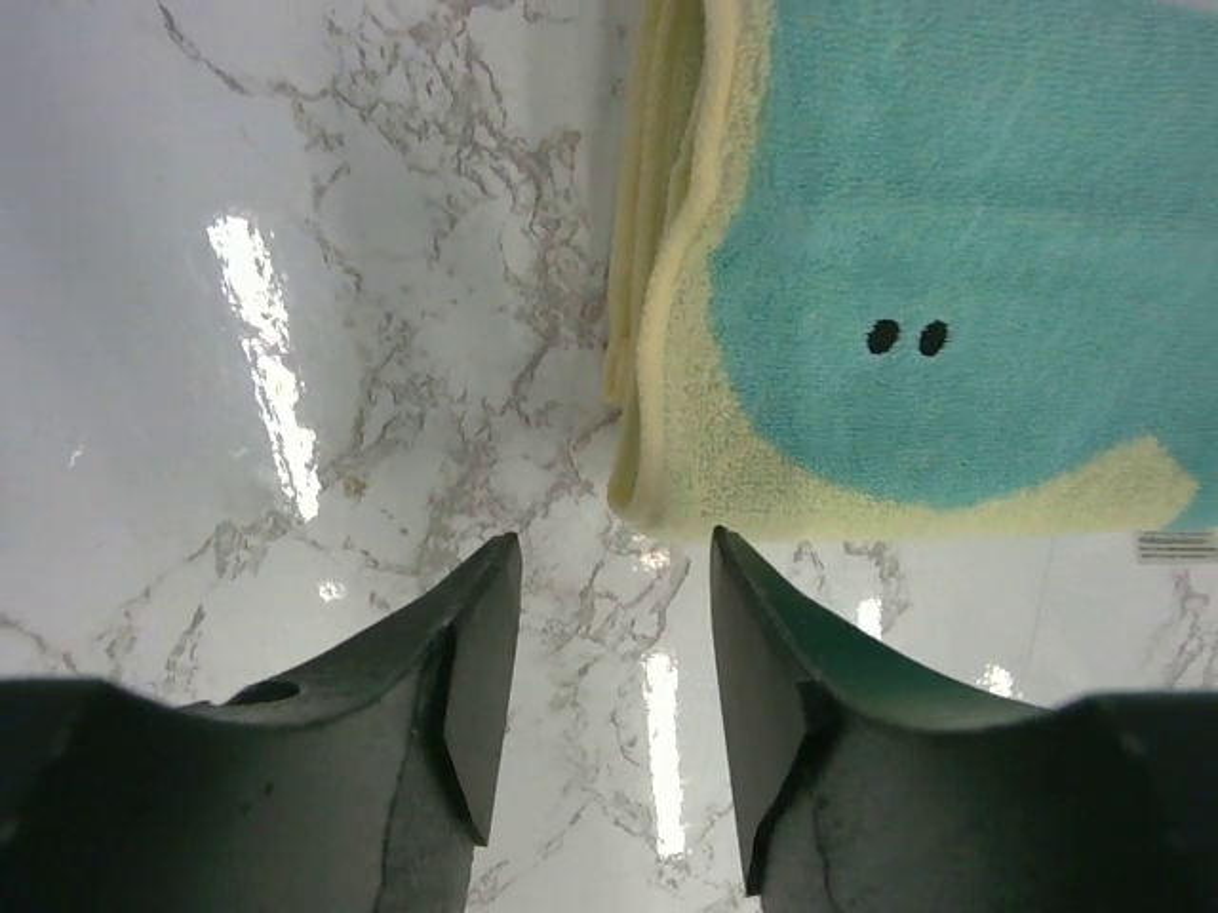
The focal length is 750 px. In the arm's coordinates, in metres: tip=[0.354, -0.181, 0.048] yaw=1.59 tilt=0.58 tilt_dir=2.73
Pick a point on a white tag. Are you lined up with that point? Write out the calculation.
White tag: pixel (1156, 546)
Spot straight below the gripper: (573, 484)
Gap right in the image ≈ 0.202 m
Gap up in the image ≈ -0.047 m
Image right, in the arm's axes = (cos(yaw), sin(yaw)) = (cos(1.59), sin(1.59)) = (-0.019, 1.000)
Image up, in the arm's axes = (-sin(yaw), cos(yaw)) = (-1.000, -0.019)
Move = gap right * image right + gap up * image up = 0.202 * (-0.019, 1.000) + (-0.047) * (-1.000, -0.019) = (0.043, 0.203) m
New position = tip + move = (0.354, -0.181) + (0.043, 0.203) = (0.397, 0.022) m
Length of the move = sqrt(0.043^2 + 0.203^2) = 0.208 m
Lined up (within 0.02 m)? 0.208 >= 0.02, so no
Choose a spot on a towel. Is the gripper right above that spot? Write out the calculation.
Towel: pixel (916, 261)
Spot straight below the gripper: (573, 484)
Gap right in the image ≈ 0.074 m
Gap up in the image ≈ 0.054 m
Image right, in the arm's axes = (cos(yaw), sin(yaw)) = (cos(1.59), sin(1.59)) = (-0.019, 1.000)
Image up, in the arm's axes = (-sin(yaw), cos(yaw)) = (-1.000, -0.019)
Move = gap right * image right + gap up * image up = 0.074 * (-0.019, 1.000) + 0.054 * (-1.000, -0.019) = (-0.055, 0.073) m
New position = tip + move = (0.354, -0.181) + (-0.055, 0.073) = (0.299, -0.108) m
Length of the move = sqrt((-0.055)^2 + 0.073^2) = 0.091 m
Lined up (within 0.02 m)? 0.091 >= 0.02, so no
